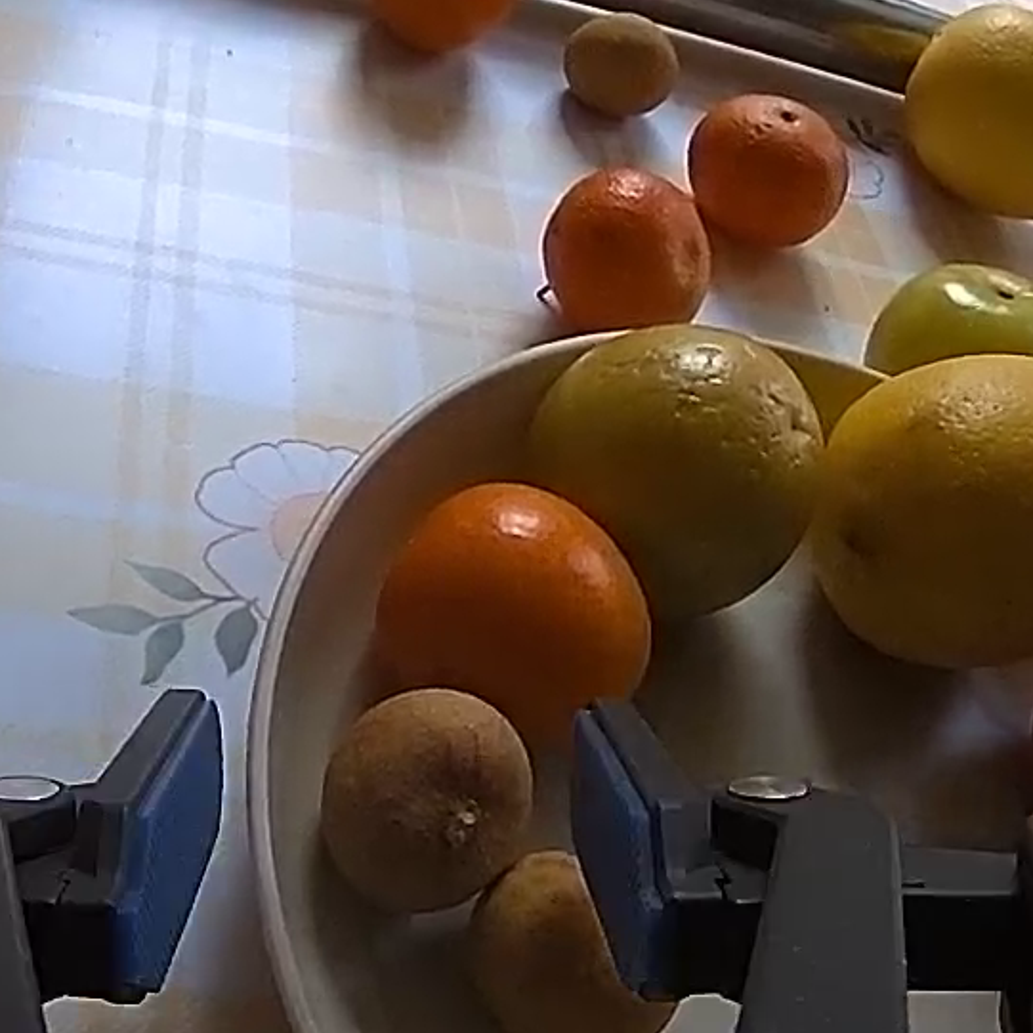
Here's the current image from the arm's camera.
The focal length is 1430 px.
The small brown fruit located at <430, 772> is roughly 2.7 cm across.
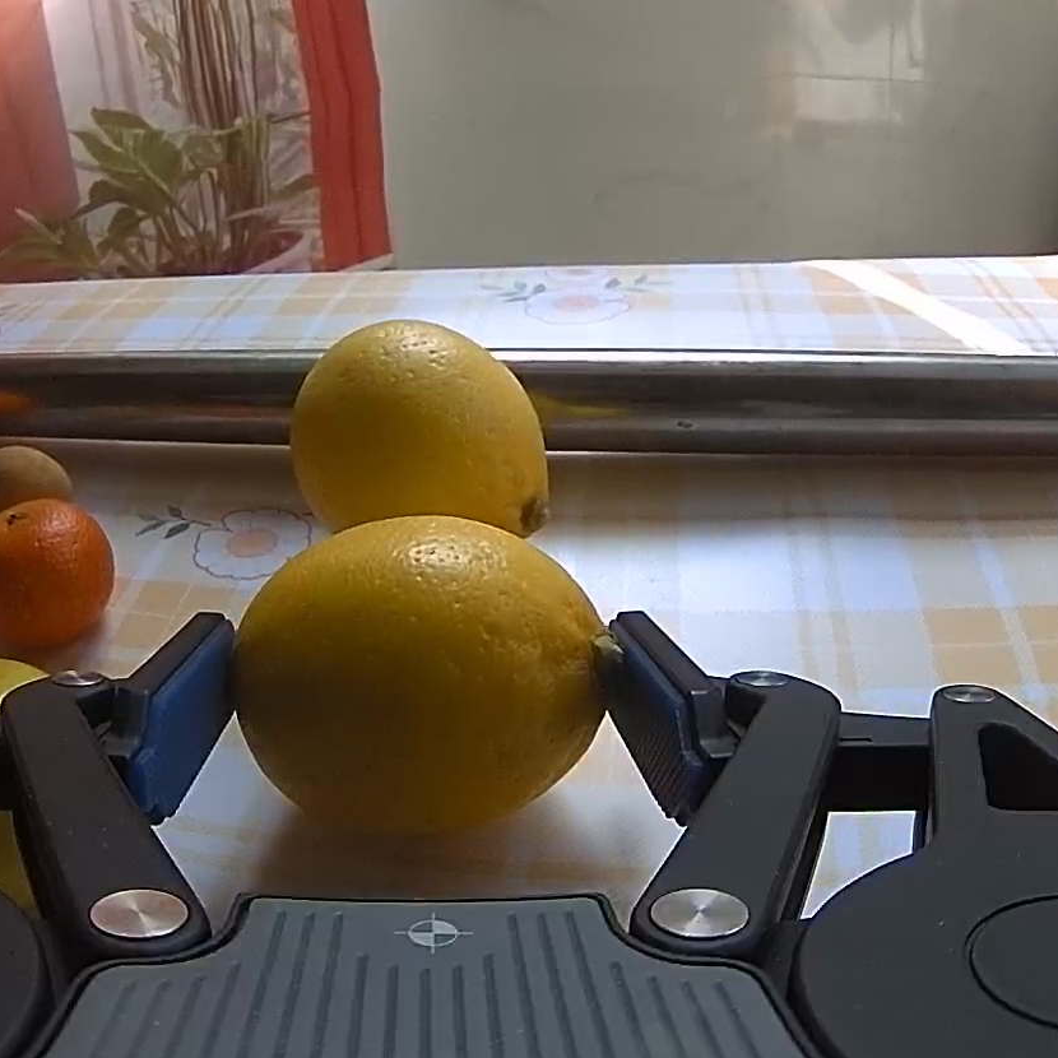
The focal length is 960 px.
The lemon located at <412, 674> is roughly 4.9 cm across.
